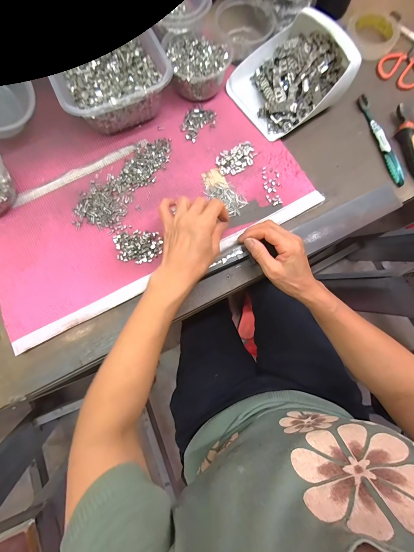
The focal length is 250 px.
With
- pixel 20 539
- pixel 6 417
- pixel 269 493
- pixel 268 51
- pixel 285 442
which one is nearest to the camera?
pixel 269 493

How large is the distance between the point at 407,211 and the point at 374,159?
2.927 ft

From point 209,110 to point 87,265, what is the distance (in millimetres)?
341

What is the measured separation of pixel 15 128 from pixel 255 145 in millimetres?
400

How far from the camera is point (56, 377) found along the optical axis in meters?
0.366

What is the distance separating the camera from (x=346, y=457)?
0.244 metres

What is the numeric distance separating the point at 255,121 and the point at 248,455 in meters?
0.508

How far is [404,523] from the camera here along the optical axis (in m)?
0.175

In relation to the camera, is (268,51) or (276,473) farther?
(268,51)

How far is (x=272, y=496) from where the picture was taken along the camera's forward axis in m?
0.220

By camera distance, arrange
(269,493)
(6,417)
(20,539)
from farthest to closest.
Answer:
1. (6,417)
2. (20,539)
3. (269,493)

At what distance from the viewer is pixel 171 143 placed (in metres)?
0.432

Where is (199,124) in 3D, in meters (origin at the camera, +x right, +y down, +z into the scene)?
(-0.012, -0.267, 0.438)

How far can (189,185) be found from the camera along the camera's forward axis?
1.369ft

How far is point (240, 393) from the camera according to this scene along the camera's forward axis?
1.525 feet

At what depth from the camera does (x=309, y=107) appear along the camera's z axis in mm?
429

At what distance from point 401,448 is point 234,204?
359 mm

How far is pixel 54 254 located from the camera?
1.272ft

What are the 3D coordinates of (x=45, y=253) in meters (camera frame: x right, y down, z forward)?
(-0.252, -0.034, 0.388)

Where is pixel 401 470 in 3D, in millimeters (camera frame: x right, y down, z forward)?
(169, 169, 216)

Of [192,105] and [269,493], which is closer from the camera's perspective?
[269,493]

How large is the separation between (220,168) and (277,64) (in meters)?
0.212

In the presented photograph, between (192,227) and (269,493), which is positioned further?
(192,227)
